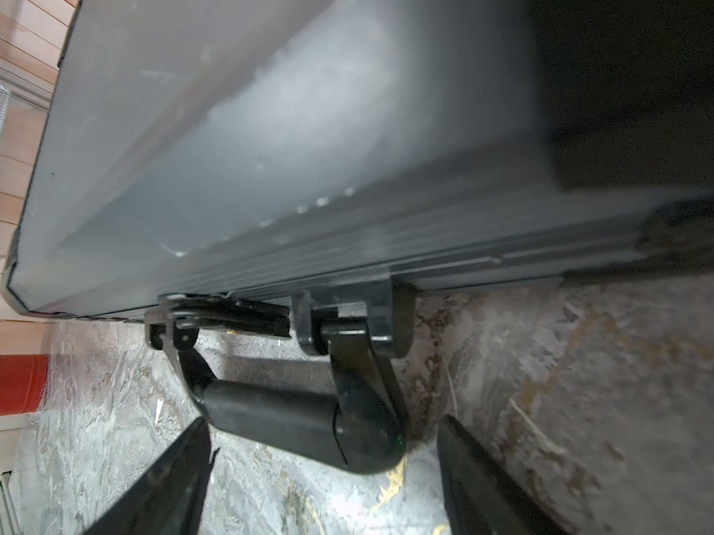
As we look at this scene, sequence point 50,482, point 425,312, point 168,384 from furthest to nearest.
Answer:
point 50,482 > point 168,384 > point 425,312

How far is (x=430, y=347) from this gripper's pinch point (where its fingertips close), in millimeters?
49

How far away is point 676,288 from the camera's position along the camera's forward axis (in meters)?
0.087

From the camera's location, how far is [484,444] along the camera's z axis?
10.4 centimetres

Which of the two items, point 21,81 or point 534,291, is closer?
point 534,291

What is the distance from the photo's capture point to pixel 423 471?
113 millimetres

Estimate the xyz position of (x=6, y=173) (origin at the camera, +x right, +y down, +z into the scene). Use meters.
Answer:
(-0.718, -0.181, 0.535)

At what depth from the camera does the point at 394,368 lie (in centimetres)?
12.5

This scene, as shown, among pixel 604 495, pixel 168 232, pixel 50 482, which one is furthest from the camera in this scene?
pixel 50 482

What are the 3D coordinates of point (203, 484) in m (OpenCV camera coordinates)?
(-0.046, 0.060, 0.085)

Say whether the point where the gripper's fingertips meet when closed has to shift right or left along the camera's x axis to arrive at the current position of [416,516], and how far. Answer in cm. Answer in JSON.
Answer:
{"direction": "right", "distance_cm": 3.0}

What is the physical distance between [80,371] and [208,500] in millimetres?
348

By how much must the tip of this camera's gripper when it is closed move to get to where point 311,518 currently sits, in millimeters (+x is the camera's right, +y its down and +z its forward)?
(-11, 56, 39)

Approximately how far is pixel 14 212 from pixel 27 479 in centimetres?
47.7

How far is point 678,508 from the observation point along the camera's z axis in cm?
8.1

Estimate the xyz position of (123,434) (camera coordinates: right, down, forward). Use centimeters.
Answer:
(-21.8, 14.6, 25.9)

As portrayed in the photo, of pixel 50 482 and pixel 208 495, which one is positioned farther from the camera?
pixel 50 482

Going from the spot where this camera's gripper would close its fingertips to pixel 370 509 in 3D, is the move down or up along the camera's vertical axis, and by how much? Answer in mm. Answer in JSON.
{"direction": "down", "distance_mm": 40}

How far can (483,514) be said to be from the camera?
0.074 metres

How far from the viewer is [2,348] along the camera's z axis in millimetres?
537

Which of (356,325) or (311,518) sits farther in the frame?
(311,518)

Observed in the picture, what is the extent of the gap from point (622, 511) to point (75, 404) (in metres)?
0.525

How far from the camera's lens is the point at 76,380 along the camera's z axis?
1.230 ft

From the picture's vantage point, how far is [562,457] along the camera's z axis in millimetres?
93

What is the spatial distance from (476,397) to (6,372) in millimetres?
708

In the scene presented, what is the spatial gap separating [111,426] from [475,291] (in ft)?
1.185
